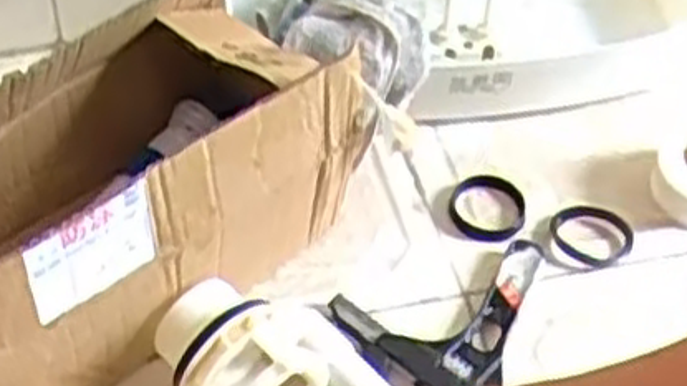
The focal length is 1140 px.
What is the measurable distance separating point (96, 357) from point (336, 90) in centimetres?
21.2

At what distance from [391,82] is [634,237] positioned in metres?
0.204

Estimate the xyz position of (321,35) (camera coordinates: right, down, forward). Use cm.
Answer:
(-1.5, -11.0, 79.8)

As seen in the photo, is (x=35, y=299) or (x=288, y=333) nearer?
(x=35, y=299)

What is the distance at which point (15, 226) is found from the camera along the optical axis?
0.785 m

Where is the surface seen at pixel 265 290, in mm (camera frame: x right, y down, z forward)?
(-52, 65, 759)

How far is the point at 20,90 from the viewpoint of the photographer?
2.195ft

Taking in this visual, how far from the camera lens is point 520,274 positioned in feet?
2.576

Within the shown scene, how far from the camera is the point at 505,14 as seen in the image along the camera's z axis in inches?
39.41

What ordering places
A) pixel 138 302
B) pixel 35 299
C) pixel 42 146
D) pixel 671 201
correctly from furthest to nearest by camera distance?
1. pixel 671 201
2. pixel 42 146
3. pixel 138 302
4. pixel 35 299

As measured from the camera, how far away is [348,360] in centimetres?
70.8

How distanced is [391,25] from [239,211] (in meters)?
0.192

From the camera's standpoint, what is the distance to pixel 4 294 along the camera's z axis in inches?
22.59

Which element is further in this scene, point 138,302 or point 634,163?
point 634,163

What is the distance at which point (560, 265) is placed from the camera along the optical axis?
802 mm

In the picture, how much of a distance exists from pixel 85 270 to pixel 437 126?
0.352 m

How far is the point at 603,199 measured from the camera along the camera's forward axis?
90.3 cm

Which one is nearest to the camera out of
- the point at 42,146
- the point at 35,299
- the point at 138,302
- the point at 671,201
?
the point at 35,299

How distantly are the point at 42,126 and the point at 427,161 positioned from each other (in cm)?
28.7

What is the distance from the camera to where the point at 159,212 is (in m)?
0.627

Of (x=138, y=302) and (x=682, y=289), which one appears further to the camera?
(x=682, y=289)

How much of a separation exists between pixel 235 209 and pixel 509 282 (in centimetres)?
21.1

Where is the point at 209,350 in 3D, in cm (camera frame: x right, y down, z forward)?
(-7.7, 9.1, 65.7)
